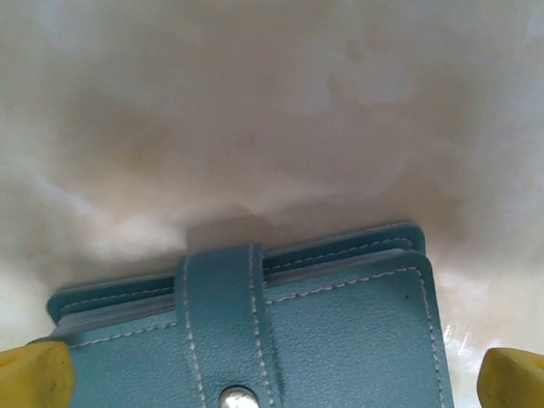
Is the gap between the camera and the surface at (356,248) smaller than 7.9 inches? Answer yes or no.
yes
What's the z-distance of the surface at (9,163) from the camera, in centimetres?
About 10.1 centimetres from the camera.
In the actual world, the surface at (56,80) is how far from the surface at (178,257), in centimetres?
5.2 centimetres
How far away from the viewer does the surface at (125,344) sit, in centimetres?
10.0 centimetres, roughly.
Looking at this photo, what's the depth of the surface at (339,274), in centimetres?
Maybe 9.7 centimetres.
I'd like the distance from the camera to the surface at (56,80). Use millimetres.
Maybe 95 millimetres.
